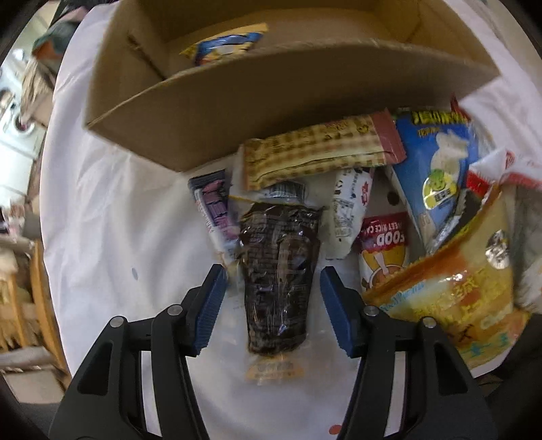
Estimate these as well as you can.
which farther the cardboard box near (257, 98) or the dark brown snack packet near (278, 277) ... The dark brown snack packet.
distance camera to the spot at (103, 265) ... 132 millimeters.
the spot at (212, 45) camera distance ... 109 millimeters.
depth to the spot at (144, 242) ... 132 millimeters.
